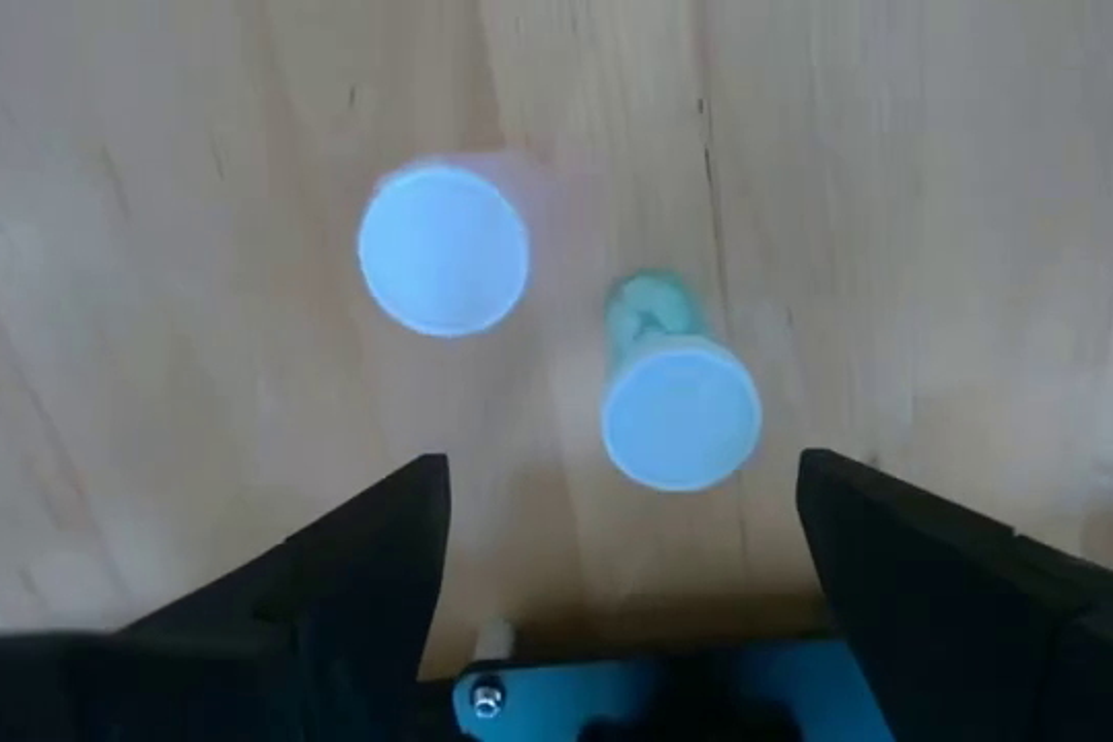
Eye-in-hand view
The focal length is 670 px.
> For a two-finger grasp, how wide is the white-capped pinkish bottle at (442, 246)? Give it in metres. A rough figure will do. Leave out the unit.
0.03
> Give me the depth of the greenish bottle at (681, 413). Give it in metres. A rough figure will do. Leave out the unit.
0.11
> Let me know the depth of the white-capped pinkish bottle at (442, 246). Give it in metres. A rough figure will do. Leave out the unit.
0.10
